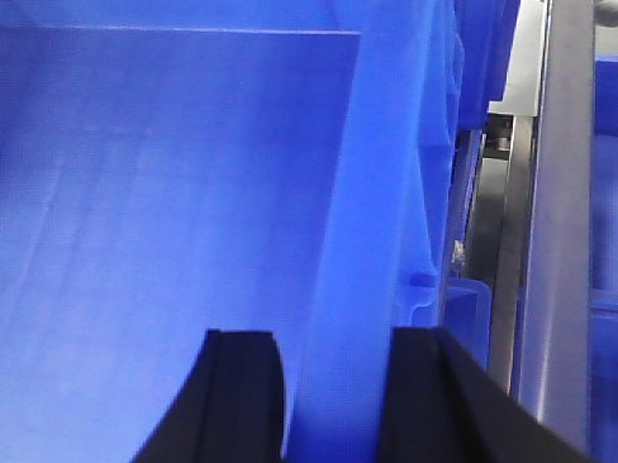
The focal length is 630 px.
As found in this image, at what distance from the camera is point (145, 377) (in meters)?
0.28

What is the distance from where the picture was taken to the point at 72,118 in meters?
0.34

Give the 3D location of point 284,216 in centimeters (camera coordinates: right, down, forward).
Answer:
(-1.2, -0.7, 29.9)

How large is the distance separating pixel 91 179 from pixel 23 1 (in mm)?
138

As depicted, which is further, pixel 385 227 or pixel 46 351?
pixel 46 351

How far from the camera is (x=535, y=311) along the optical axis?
0.35 m

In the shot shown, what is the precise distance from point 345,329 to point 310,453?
0.073 ft

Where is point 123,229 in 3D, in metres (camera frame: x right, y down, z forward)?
(-0.089, -0.001, 0.299)

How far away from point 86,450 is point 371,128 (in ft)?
0.66

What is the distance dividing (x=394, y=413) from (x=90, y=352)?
220 mm

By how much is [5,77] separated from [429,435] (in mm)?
369

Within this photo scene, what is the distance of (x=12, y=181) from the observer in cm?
34.0

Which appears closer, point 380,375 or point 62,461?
point 380,375

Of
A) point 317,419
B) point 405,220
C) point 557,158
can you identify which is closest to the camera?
point 317,419

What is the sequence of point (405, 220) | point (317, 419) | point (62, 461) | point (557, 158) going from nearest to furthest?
1. point (317, 419)
2. point (405, 220)
3. point (62, 461)
4. point (557, 158)

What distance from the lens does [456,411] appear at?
0.09 metres

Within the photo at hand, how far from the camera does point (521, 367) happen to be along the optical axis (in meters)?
0.33

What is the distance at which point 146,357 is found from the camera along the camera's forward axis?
11.17 inches

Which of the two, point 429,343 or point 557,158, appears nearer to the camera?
point 429,343

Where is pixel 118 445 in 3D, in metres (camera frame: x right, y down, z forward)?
(-0.079, 0.088, 0.264)

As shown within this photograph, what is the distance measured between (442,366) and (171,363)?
0.21 meters

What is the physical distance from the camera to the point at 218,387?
0.303 feet

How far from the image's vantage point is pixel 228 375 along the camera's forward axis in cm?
9.5
